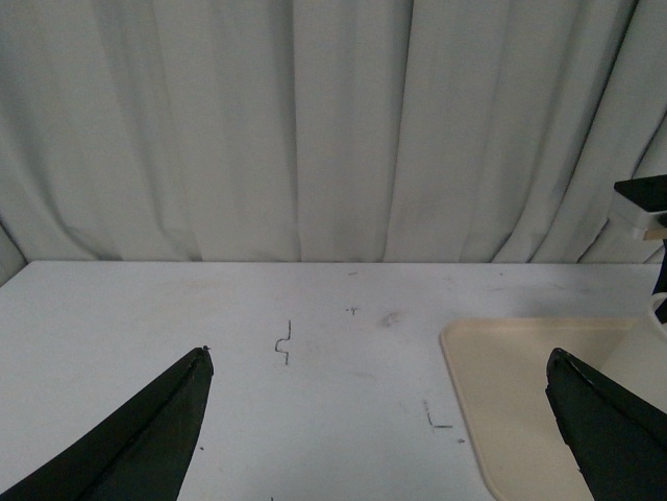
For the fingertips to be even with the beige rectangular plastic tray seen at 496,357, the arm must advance 25.5 cm.
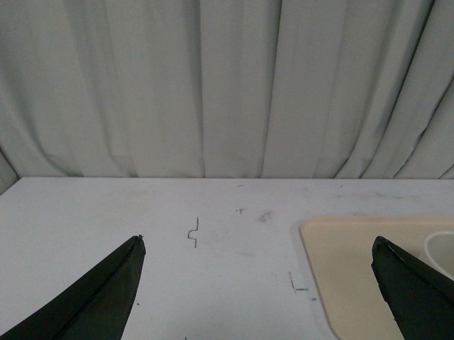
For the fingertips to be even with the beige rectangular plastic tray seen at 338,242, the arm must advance 25.7 cm.
